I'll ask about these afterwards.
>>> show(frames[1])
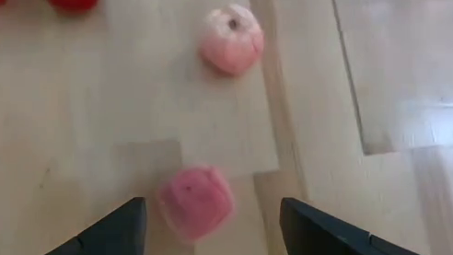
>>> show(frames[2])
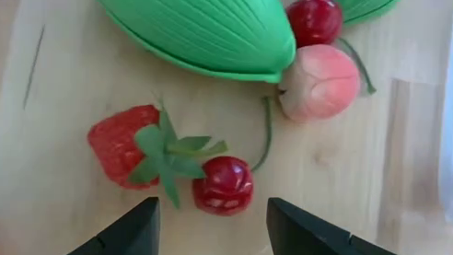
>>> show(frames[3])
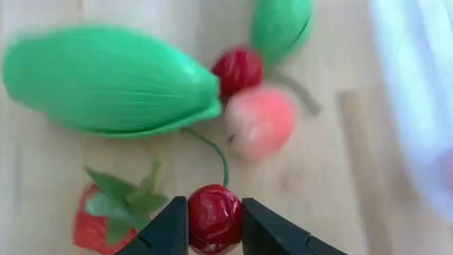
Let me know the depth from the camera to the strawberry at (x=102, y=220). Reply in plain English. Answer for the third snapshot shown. The z-distance from the camera to the strawberry at (x=102, y=220) is 121 millimetres.
